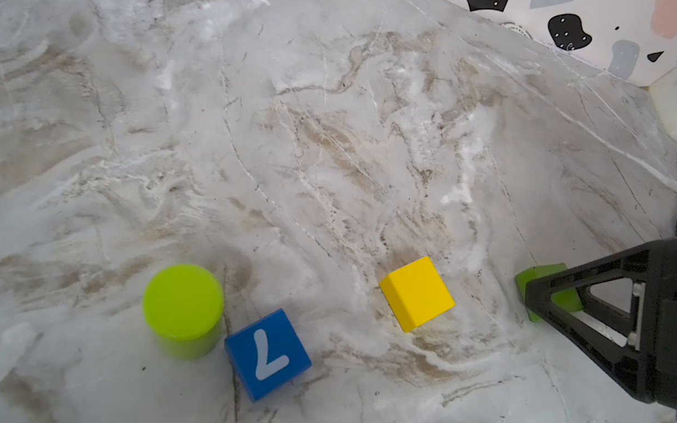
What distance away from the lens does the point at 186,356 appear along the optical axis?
15.6 centimetres

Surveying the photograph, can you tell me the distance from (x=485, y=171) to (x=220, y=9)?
214 mm

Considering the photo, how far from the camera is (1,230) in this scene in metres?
0.169

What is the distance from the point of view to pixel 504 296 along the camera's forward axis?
234mm

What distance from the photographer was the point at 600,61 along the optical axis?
43.3 cm

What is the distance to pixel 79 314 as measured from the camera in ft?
0.527

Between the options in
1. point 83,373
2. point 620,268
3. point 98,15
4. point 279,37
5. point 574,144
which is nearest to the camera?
point 83,373

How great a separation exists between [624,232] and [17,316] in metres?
0.387

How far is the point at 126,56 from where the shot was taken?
9.33 inches

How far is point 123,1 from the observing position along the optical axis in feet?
0.843

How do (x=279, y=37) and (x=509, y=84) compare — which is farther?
(x=509, y=84)

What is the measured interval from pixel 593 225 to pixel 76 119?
0.348m

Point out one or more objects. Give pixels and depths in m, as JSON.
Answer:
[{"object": "green cylinder", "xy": [182, 308], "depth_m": 0.139}, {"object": "blue cube", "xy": [267, 354], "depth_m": 0.161}]

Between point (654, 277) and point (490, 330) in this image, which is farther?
point (490, 330)

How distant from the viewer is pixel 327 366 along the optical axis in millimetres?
181

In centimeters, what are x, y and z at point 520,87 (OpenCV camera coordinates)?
(15.4, -9.5, 34.4)

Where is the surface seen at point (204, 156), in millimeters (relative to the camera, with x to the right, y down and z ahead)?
(-77, -27, 219)

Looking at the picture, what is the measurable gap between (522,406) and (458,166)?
0.153 m
